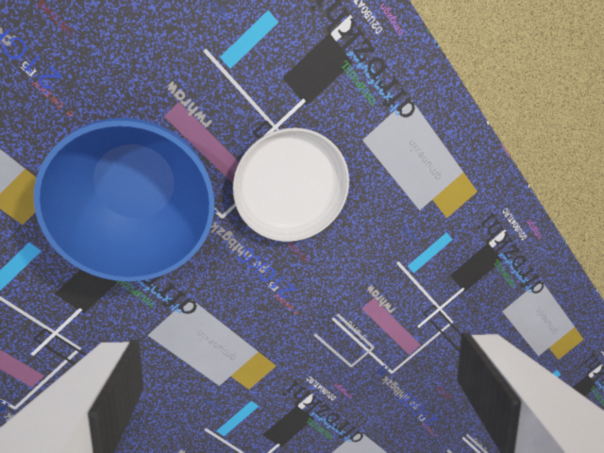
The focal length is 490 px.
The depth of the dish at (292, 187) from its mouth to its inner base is 1.0 centimeters.
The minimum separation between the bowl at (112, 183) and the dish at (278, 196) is 2.0 centimeters.
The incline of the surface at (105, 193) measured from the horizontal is 0°.
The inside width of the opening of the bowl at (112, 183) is 8.3 centimeters.
